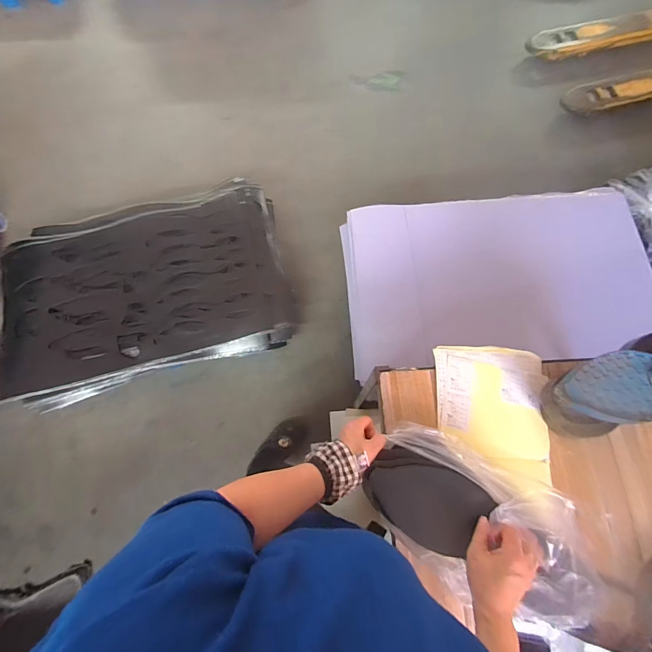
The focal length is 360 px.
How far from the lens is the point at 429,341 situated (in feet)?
3.481

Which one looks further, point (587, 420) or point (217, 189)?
point (217, 189)

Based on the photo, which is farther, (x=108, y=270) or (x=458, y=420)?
(x=108, y=270)

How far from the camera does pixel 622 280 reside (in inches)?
46.43

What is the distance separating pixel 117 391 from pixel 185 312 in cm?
42.3

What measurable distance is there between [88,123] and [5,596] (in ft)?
6.695

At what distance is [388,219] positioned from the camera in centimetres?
117.3

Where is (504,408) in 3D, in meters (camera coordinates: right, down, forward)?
(0.348, 0.159, 0.695)

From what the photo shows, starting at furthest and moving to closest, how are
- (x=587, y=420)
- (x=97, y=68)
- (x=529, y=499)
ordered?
1. (x=97, y=68)
2. (x=587, y=420)
3. (x=529, y=499)

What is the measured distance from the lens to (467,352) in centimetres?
72.5

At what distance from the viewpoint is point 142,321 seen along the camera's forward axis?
1.242 m

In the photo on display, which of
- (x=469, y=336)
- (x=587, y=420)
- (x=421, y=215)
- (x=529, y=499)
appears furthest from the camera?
(x=421, y=215)

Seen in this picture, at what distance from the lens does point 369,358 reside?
1.121 metres

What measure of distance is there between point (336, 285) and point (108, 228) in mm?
892

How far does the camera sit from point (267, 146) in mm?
1707

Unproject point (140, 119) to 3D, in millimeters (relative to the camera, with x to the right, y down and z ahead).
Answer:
(-917, -1021, 1769)

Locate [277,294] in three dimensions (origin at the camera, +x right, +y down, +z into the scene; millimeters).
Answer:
(-175, -114, 1276)

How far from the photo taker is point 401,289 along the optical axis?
1092 mm

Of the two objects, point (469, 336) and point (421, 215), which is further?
point (421, 215)

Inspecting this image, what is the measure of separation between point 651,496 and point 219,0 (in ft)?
9.768

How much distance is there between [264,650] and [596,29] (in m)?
2.882

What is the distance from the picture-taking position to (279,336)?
1.288 m

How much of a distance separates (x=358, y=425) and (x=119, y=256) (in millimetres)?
1151
